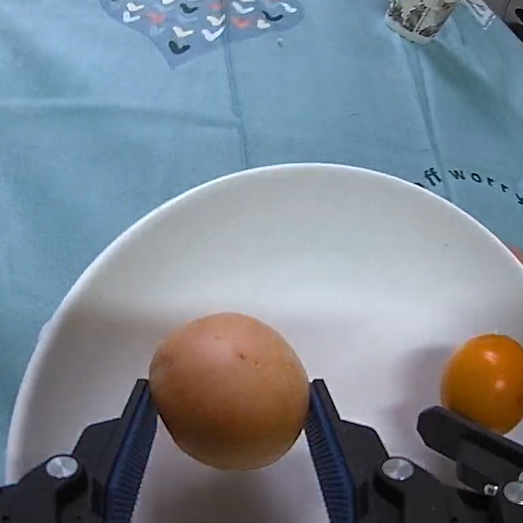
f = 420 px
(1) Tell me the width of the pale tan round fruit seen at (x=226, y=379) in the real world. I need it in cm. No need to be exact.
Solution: Approximately 4 centimetres.
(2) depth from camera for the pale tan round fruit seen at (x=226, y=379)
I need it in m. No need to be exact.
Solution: About 0.10 metres from the camera.
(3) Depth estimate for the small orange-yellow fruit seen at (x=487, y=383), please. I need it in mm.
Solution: Its depth is about 117 millimetres.
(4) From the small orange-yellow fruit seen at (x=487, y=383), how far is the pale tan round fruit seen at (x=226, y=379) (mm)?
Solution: About 89 millimetres apart.
